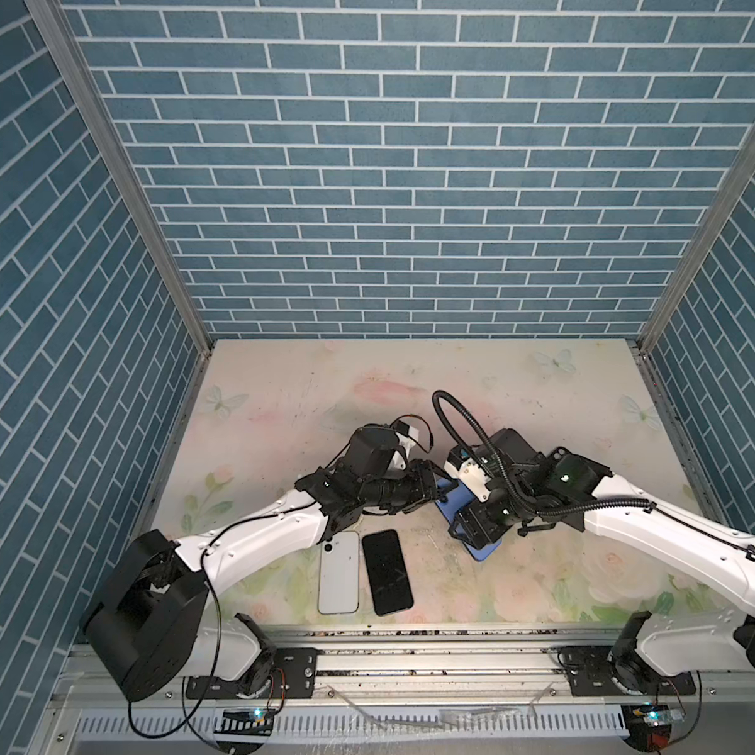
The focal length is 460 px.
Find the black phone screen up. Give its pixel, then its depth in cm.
(383, 553), 89.3 cm
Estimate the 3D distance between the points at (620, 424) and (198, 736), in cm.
100.3
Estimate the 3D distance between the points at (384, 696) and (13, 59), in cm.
111.5
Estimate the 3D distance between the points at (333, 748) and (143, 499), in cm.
62.5
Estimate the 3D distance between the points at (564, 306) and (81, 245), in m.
1.042
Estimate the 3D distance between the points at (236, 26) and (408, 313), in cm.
65.9
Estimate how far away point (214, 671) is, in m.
0.583
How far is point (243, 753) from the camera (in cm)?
68.8
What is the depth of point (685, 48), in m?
0.766
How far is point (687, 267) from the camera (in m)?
1.080
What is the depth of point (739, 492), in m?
0.934
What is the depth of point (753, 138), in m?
0.854
